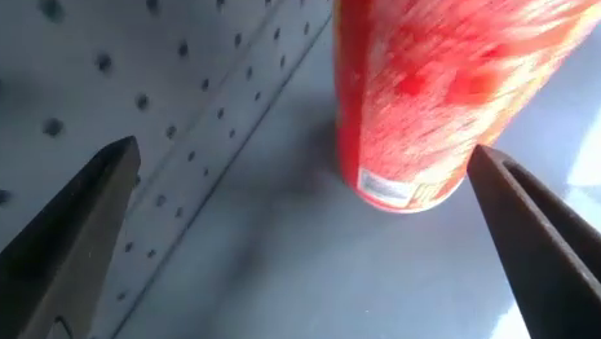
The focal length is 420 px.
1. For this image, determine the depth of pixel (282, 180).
9 in.
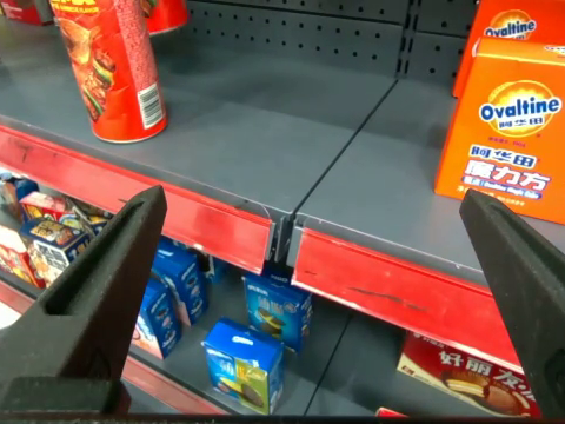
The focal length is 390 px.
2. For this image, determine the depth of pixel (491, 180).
10 in.
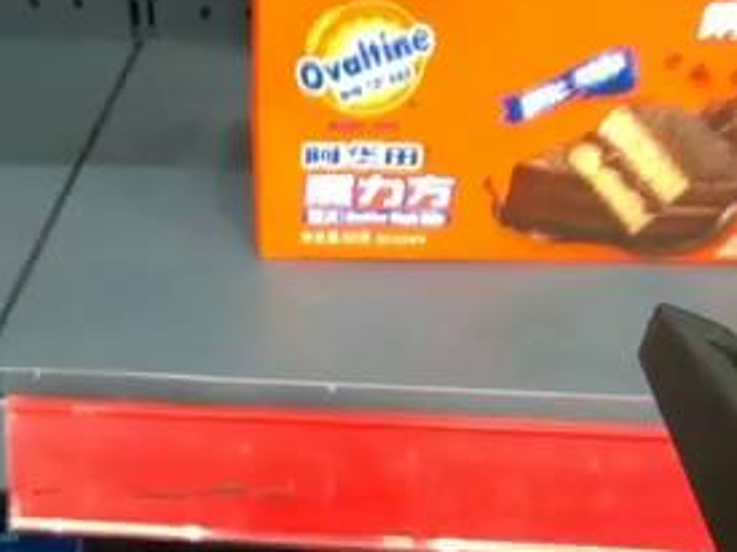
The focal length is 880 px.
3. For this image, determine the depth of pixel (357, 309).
12 in.
